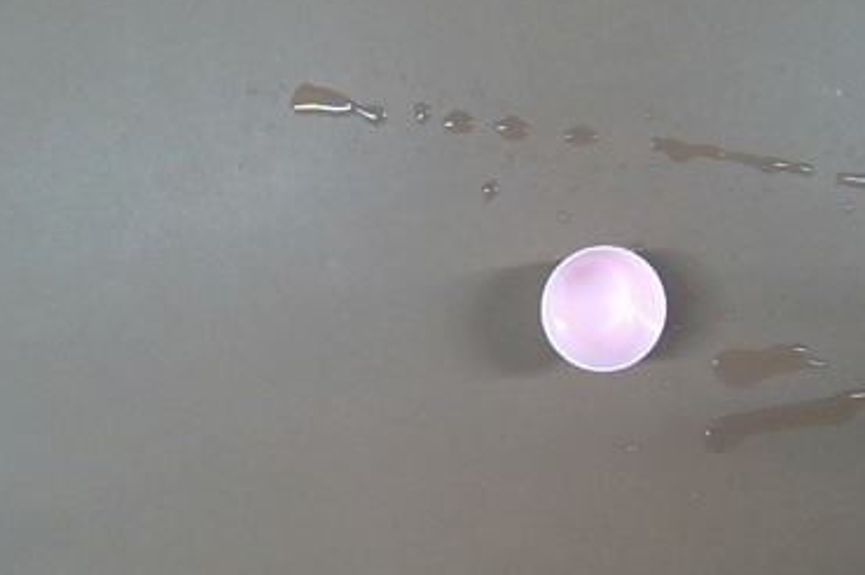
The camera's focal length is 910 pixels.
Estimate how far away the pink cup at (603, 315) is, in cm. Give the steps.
Actual size: about 8.2 cm
Edges: (603, 246), (603, 370)
Size in pixels = 370 - 246 = 124 px
Distance = focal length * actual size / size in pixels = 910 * 8.2 / 124 = 60.2 cm
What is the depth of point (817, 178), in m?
0.621
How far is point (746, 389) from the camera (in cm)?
64.7
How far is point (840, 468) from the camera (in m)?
0.656
